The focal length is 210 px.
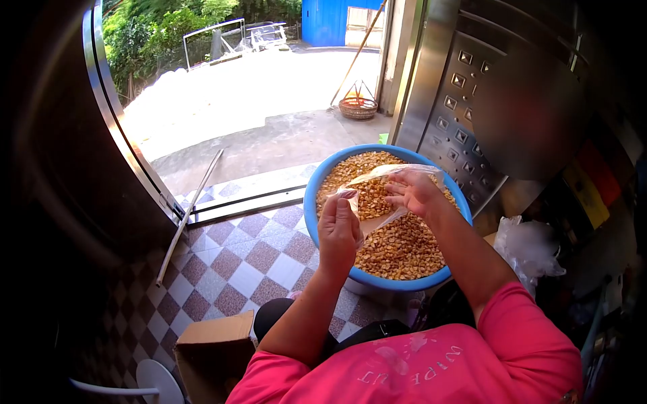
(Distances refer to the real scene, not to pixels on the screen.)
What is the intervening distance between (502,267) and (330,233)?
295 mm

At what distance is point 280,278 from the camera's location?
86.2 cm

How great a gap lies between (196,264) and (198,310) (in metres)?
0.249

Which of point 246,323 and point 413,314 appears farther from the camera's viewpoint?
point 413,314

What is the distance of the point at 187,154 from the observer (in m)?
1.688

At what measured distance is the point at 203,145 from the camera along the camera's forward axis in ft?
5.928

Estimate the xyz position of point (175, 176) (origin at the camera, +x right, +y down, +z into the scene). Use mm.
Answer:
(-1524, -298, 1531)

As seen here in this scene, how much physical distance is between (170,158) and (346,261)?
93.61 inches

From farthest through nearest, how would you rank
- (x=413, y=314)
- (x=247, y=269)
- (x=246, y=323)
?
(x=247, y=269)
(x=413, y=314)
(x=246, y=323)

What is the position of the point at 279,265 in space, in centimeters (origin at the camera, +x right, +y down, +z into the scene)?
(-25.5, 26.7, 90.4)

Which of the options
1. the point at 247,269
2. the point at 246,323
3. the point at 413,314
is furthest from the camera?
the point at 247,269

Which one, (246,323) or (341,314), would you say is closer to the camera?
(246,323)

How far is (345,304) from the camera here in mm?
828

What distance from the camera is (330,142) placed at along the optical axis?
1802 millimetres

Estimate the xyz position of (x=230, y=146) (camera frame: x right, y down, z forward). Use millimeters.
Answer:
(-1012, -591, 1750)

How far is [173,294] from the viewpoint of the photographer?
2.374ft

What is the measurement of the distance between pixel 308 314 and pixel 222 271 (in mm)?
761

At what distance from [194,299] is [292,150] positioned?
1418mm

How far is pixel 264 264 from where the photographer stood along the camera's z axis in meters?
0.903

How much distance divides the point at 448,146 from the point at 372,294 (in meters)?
0.708

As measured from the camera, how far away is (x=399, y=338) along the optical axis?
0.894 ft

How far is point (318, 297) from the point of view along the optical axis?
29.4cm
